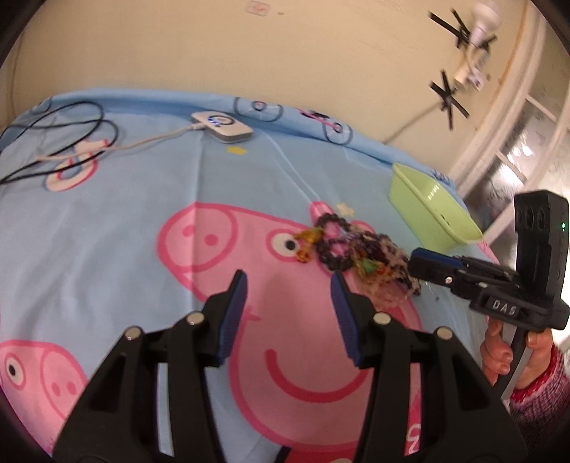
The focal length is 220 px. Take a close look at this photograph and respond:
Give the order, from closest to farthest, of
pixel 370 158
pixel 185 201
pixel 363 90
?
pixel 185 201 < pixel 363 90 < pixel 370 158

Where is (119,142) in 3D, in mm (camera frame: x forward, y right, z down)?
(197, -207, -103)

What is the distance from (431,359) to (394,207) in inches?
11.68

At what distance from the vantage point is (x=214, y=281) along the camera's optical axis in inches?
5.47

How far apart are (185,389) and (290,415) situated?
0.281 feet

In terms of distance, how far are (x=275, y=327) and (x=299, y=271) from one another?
52 millimetres

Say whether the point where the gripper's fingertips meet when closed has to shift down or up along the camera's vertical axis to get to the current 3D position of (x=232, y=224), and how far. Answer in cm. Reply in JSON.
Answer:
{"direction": "up", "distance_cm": 3.7}

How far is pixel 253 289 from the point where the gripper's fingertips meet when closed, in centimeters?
2.9

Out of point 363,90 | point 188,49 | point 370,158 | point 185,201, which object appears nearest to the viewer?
point 185,201

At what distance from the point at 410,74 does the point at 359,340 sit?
52.2cm

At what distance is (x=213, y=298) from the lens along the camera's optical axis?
0.090m

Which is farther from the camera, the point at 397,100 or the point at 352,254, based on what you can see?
the point at 397,100

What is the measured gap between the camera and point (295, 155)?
308mm

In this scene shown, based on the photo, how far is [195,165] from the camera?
0.706 feet

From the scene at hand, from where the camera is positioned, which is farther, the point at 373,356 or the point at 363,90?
the point at 363,90

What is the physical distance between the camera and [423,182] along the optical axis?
1.205ft

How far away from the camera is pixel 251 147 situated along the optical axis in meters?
0.286

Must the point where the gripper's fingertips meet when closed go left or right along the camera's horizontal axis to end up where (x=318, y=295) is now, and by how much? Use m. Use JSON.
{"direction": "right", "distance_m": 0.024}

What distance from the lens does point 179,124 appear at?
26.1 cm

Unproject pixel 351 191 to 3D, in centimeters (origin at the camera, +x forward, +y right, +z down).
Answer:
(29.8, 9.0, -5.1)

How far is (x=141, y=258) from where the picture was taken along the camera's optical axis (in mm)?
126

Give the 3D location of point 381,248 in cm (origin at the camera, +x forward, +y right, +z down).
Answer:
(19.4, 8.8, 2.0)

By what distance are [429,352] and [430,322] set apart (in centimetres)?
15.6

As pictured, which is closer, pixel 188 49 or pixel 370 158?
pixel 188 49

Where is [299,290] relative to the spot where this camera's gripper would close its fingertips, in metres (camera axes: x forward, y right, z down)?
(0.028, 0.009, 0.012)

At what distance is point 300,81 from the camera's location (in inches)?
13.00

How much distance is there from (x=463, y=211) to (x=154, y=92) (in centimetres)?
58.2
